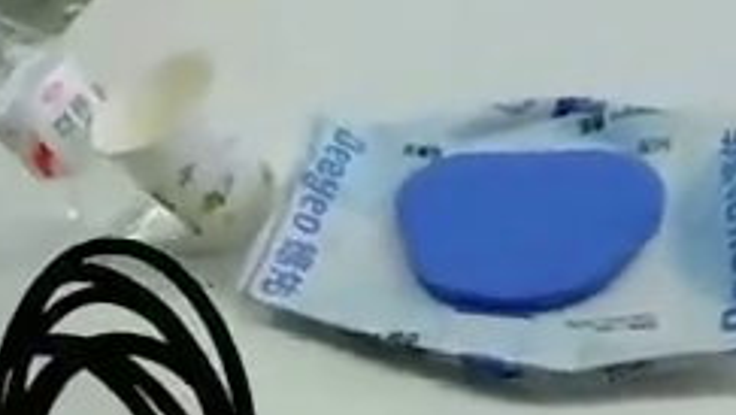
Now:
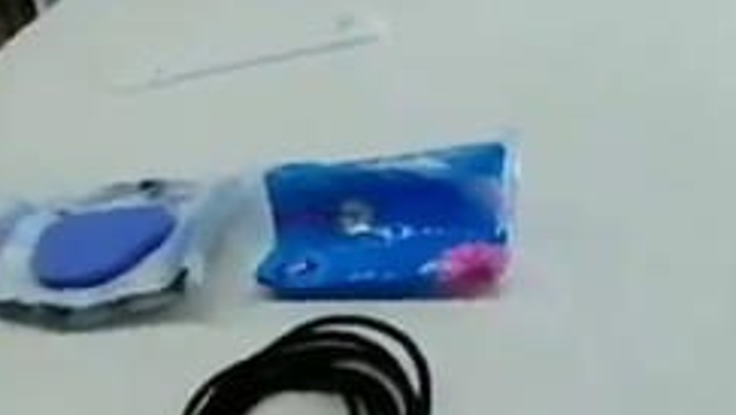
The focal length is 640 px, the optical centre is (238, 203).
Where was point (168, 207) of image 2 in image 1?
[640, 158]
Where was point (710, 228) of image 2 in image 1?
out of view
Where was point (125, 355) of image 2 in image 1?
out of view
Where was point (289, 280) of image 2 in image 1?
out of view
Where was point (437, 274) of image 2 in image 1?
out of view
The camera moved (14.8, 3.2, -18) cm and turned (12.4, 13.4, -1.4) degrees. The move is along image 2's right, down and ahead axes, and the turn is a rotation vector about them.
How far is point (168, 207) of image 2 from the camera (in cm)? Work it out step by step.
In image 1: (640, 158)
Lens distortion: too large to triangulate
Depth by eye ≈ 42.2 cm
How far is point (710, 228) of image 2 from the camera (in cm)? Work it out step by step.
In image 1: out of view, so can't triangulate
Depth by eye ≈ 24.4 cm
